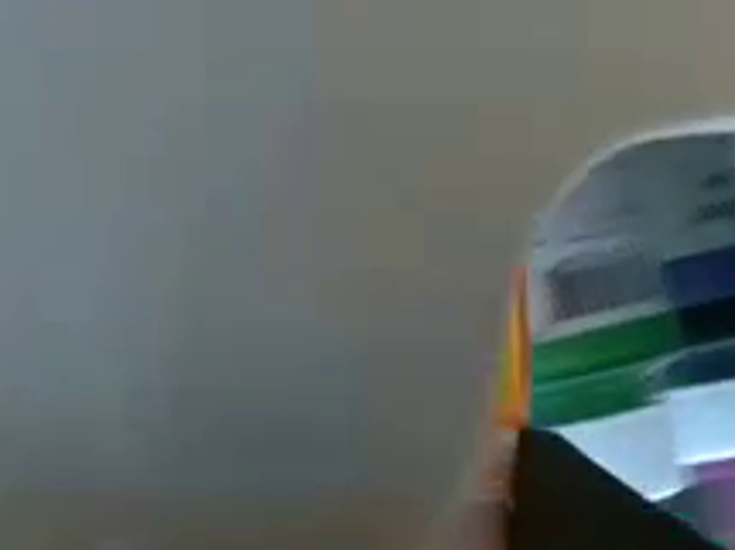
Is pixel x=111, y=186 less than 3.9 inches away from where the picture was taken? (yes/no)
Answer:
yes
What distance is pixel x=579, y=538 from the camera at (inches)?
Answer:
roughly 3.2 inches
From this vantage point, how far off is pixel x=148, y=206 (inches)?
Answer:
roughly 3.0 inches
How far into the scene is pixel x=39, y=52, counting from the camera (inches)?
Answer:
roughly 3.0 inches
the camera and pixel x=162, y=305 more than 1 inch apart? (yes/no)
Answer:
yes
What depth does the camera see pixel x=275, y=141 at (inches)?
Answer:
roughly 3.1 inches
